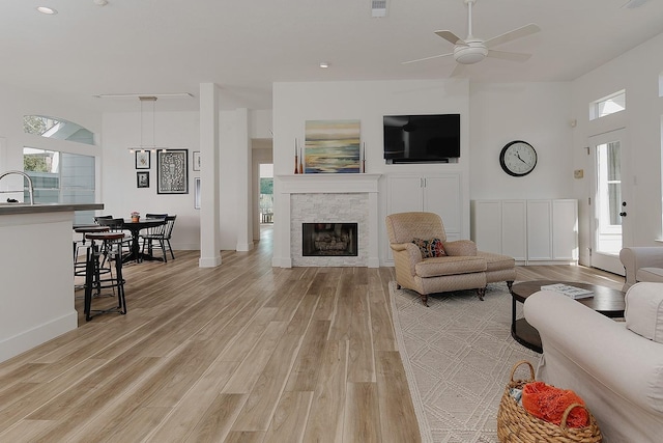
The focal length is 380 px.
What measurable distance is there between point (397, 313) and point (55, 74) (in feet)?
20.6

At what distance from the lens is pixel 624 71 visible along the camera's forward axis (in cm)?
515

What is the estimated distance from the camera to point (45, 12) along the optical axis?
397 centimetres

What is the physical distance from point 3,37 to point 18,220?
10.9 ft

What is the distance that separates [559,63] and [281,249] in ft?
16.5

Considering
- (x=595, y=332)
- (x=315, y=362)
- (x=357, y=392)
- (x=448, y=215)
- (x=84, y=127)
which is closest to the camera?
(x=595, y=332)

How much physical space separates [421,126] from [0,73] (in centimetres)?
655

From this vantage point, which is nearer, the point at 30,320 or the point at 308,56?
the point at 30,320

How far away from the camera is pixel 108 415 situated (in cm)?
189

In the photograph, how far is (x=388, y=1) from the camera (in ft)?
12.3

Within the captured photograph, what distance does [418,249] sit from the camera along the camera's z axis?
159 inches

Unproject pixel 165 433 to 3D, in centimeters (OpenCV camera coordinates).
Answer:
(-76, 97, 174)

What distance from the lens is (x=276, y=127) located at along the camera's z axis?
20.6 ft

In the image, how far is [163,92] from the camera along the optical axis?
22.4 feet

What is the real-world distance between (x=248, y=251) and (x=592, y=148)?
6444 millimetres

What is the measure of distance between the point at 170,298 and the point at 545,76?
20.9 ft

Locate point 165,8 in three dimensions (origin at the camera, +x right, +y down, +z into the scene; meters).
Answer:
(-1.72, -2.19, 3.92)

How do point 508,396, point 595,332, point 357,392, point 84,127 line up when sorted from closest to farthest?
point 595,332
point 508,396
point 357,392
point 84,127

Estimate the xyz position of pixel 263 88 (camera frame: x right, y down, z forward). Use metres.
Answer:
(-1.18, -2.30, 6.59)

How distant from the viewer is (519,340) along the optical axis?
9.09 feet

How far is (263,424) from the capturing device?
1.81 metres

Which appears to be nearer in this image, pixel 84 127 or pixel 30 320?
pixel 30 320
